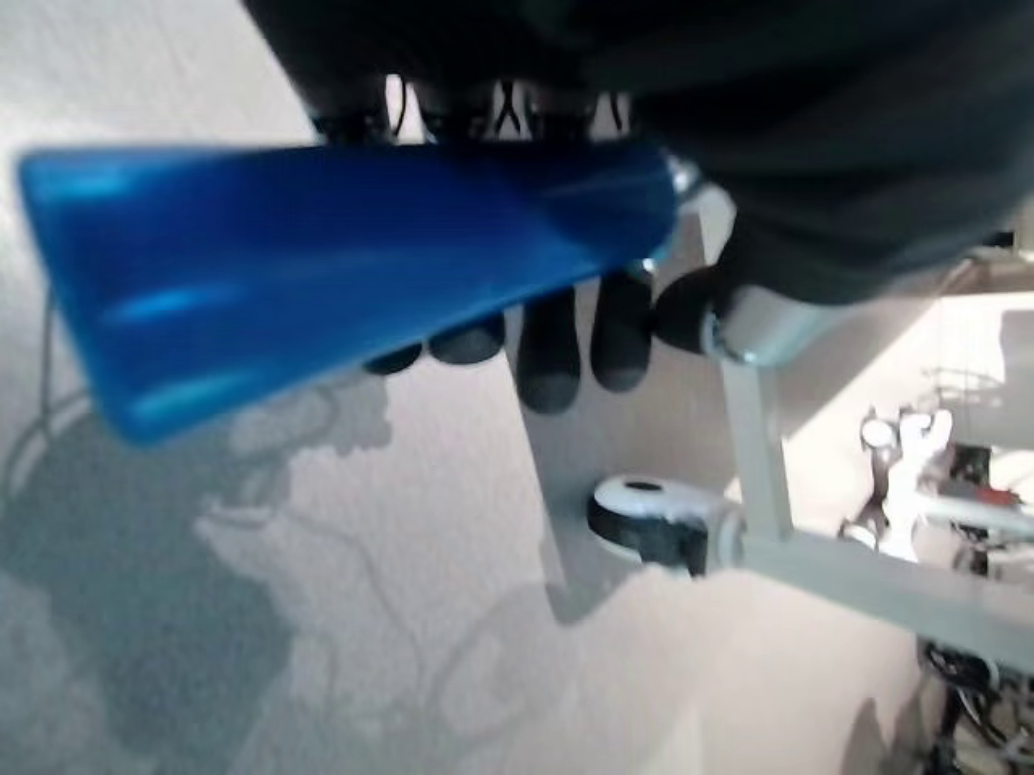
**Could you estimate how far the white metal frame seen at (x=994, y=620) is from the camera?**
approx. 32.9 centimetres

